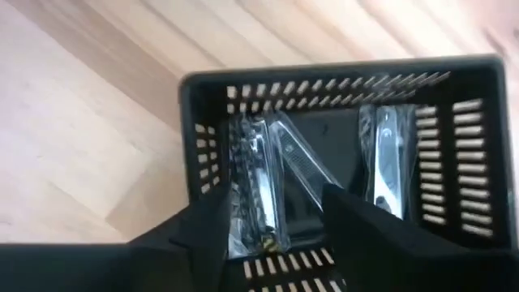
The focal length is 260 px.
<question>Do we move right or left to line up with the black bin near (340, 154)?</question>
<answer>right</answer>
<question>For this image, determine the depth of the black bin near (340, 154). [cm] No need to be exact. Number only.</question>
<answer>17</answer>
